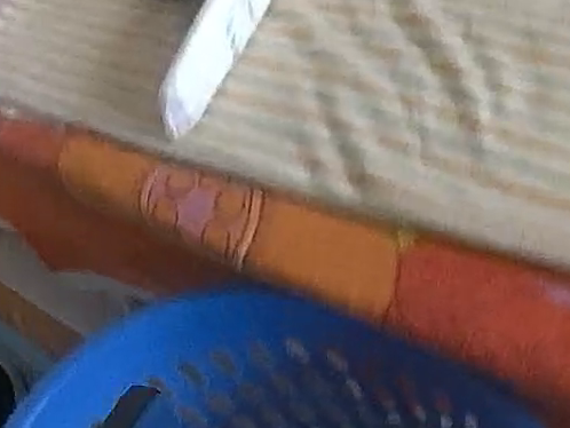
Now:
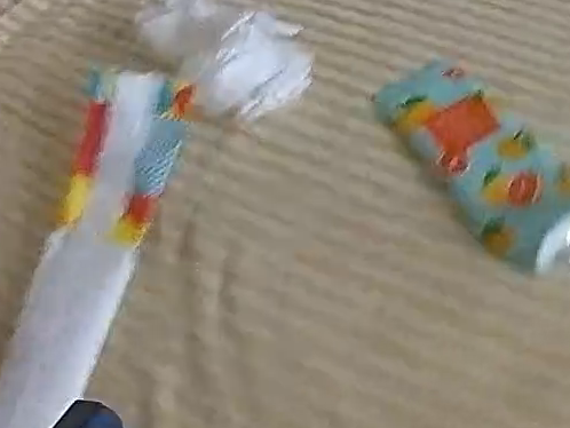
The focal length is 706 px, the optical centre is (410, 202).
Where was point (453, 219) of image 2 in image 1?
out of view
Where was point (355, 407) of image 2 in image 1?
out of view
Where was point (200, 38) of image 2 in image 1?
out of view
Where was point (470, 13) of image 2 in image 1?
out of view
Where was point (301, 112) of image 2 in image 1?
out of view
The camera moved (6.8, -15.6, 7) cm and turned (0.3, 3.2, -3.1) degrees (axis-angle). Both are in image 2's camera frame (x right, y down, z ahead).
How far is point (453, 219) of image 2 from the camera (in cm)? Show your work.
Same point in image 1: out of view, so can't triangulate
Depth by eye ≈ 24.6 cm
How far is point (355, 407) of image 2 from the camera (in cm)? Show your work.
Same point in image 1: out of view, so can't triangulate
Depth by eye ≈ 21.0 cm
